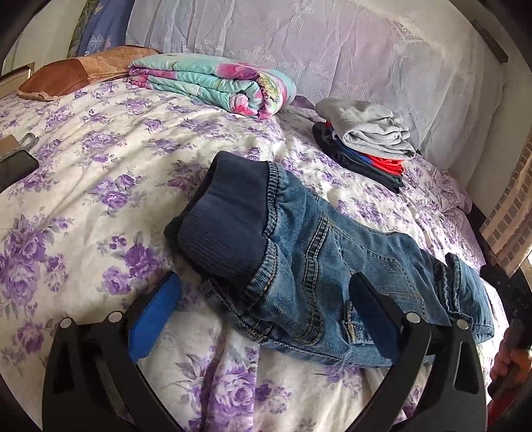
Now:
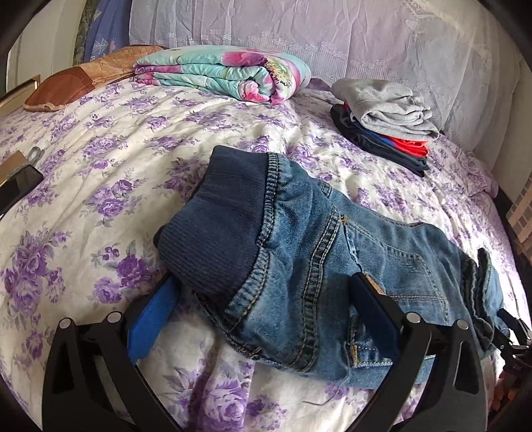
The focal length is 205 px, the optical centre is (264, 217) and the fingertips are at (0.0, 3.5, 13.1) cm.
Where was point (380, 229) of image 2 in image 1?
[360, 235]
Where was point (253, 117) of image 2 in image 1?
[244, 129]
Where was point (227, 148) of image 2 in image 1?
[230, 153]
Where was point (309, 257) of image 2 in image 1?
[304, 252]
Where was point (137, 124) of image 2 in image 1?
[134, 124]
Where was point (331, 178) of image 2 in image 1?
[314, 190]
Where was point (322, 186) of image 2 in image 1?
[311, 193]
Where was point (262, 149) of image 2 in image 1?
[253, 159]
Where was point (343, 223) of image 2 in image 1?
[330, 226]
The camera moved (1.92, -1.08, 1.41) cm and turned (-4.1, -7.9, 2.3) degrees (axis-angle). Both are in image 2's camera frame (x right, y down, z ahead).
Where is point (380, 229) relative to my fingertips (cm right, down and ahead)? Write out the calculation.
Same point in image 1: (360, 235)
Lens distortion: too large to triangulate
Estimated depth ≈ 16.6 cm
Right of the camera ≈ 10.7 cm
Down from the camera ≈ 1.1 cm
From the fingertips = (right, down, depth) - fingertips = (10.7, 1.1, 16.6) - (0.0, 3.5, 13.1) = (10.7, -2.4, 3.5) cm
Would the fingertips close on that exact spot? no
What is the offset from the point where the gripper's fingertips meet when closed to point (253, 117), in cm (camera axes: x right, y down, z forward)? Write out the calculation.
Same point in image 1: (244, 129)
Lens distortion: too large to triangulate
Estimated depth ≈ 28.8 cm
Right of the camera ≈ -1.6 cm
Down from the camera ≈ -15.4 cm
From the fingertips = (right, down, depth) - fingertips = (-1.6, -15.4, 28.8) - (0.0, 3.5, 13.1) = (-1.6, -18.9, 15.7) cm
Would the fingertips close on that exact spot? no
